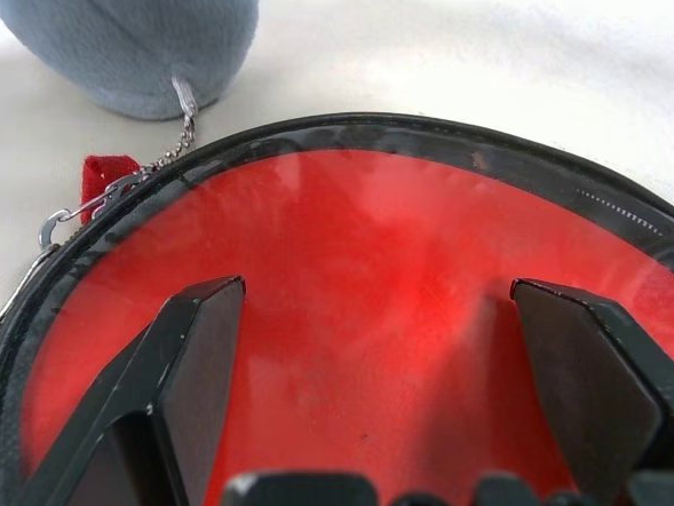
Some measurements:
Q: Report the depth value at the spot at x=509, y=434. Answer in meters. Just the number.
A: 0.091
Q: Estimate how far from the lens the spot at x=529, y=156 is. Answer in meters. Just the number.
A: 0.125
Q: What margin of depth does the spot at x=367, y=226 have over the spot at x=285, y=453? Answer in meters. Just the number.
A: 0.025
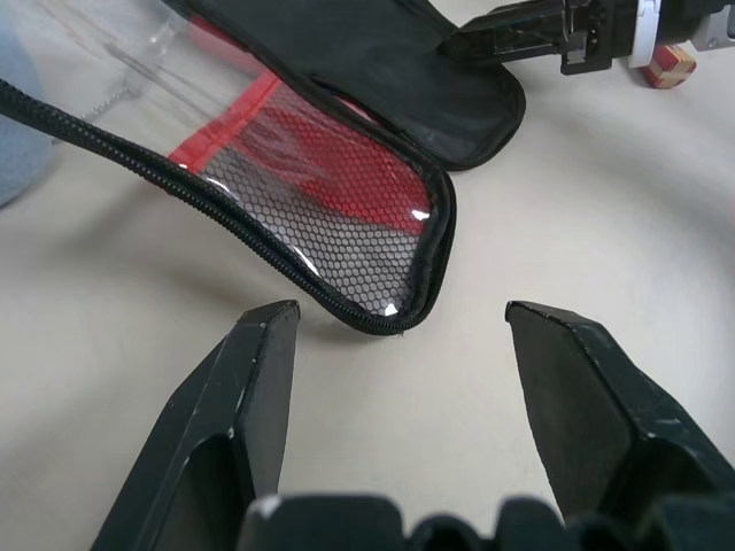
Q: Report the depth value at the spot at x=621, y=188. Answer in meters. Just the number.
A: 0.281
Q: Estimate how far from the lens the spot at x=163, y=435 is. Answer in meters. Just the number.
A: 0.061
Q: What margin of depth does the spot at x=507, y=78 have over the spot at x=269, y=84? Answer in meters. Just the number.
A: 0.072
